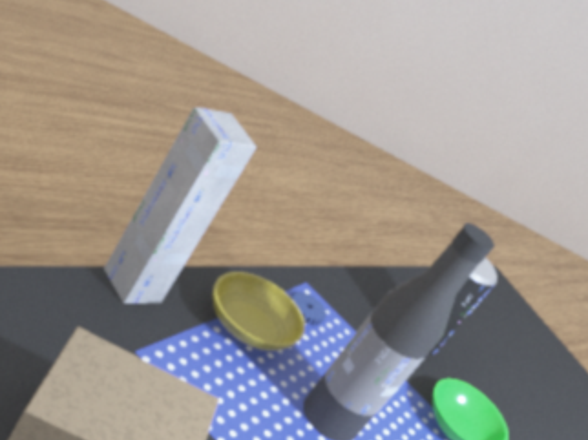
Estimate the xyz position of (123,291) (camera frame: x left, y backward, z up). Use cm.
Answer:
(14.8, -75.1, -6.2)

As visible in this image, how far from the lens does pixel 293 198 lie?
290.4 centimetres

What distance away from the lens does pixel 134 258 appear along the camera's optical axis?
741 mm

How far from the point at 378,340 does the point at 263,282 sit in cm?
18.2

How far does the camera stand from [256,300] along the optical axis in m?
0.84

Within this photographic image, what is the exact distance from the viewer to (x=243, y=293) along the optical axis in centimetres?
83.7

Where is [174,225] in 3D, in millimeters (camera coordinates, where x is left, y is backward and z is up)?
(98, -710, -5)

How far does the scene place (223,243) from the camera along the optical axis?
8.075ft

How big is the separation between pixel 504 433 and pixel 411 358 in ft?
0.74

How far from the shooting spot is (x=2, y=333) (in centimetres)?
65.6

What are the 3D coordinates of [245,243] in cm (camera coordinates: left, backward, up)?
(14.2, -252.2, -7.1)

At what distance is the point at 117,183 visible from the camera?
95.37 inches

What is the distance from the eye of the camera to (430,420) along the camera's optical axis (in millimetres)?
847

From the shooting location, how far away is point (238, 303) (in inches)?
32.61
